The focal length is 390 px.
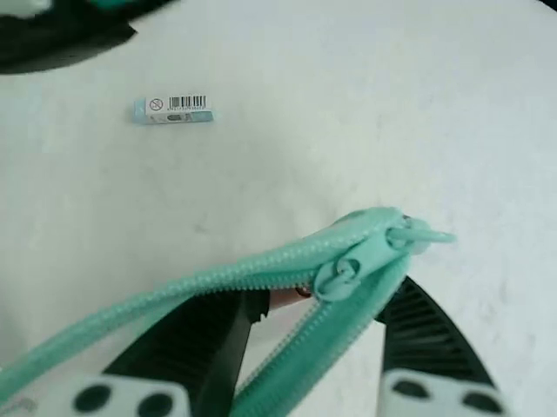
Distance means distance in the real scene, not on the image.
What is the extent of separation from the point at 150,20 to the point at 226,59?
6.4 centimetres

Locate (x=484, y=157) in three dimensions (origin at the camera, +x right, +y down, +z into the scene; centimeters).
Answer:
(14.9, -3.9, 29.8)

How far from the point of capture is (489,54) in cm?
30.5

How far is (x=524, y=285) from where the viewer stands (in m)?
0.292

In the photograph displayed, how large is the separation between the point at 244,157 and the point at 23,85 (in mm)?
169

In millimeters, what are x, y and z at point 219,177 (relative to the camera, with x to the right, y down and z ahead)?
(-50, -23, 288)

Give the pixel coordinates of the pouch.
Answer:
(262, 265)

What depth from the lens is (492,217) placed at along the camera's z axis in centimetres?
29.5

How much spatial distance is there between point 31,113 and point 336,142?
22.3 cm

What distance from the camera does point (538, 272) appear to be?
0.293 metres

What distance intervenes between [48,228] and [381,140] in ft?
0.820

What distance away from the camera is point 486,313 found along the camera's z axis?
0.950 ft

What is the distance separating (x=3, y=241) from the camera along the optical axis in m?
0.277

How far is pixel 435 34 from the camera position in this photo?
0.304m

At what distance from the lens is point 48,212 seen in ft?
0.920
